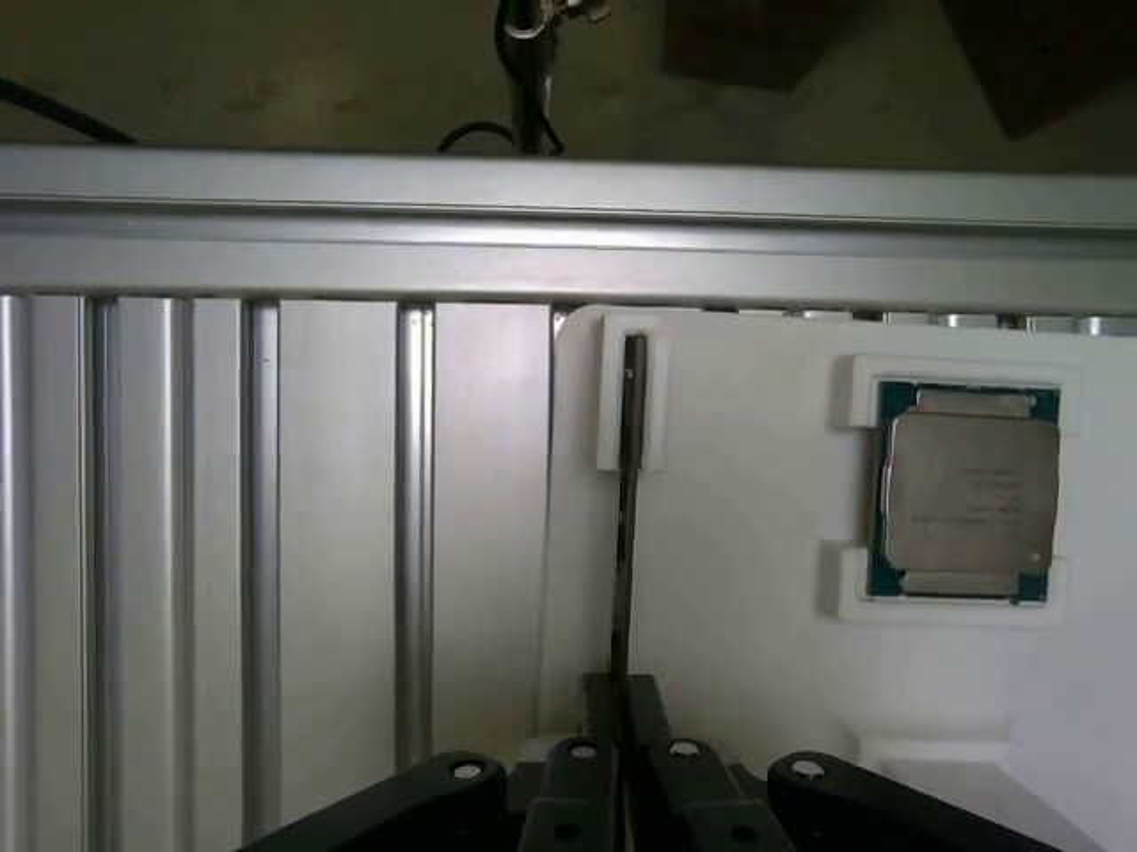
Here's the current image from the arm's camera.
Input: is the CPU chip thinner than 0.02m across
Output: no
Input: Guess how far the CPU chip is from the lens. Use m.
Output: 0.167m
